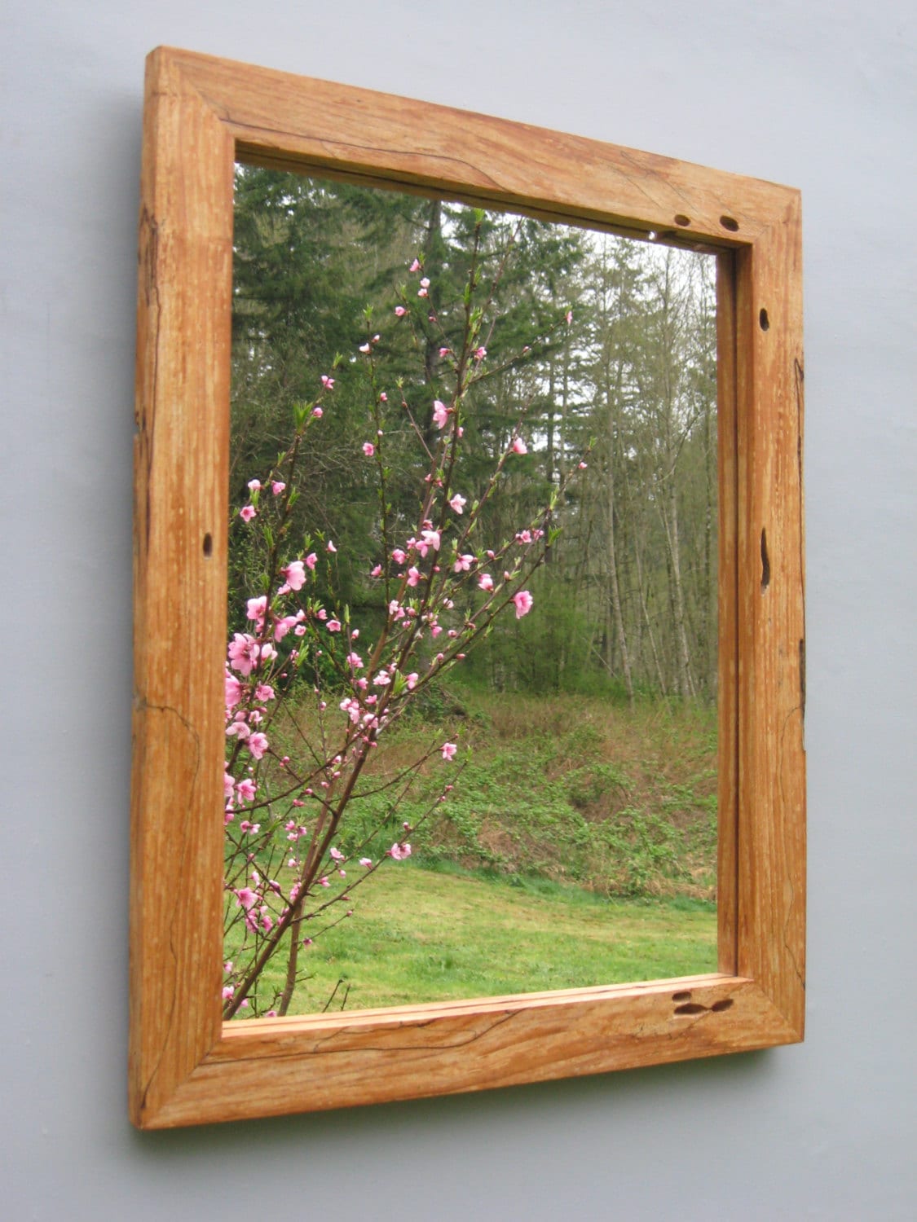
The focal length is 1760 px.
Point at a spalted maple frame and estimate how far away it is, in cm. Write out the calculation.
Location: (196, 605)
Opposite edges: (423, 107), (452, 1089)
Size in the image = √((452 − 423)² + (1089 − 107)²) = 982 px
Real size ≈ 68.8 cm
Distance = focal length × real size ÷ size in the image = 1760 × 68.8 ÷ 982 = 123.3 cm
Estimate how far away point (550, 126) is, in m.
1.309
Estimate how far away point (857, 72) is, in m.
1.417
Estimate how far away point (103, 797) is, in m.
1.178
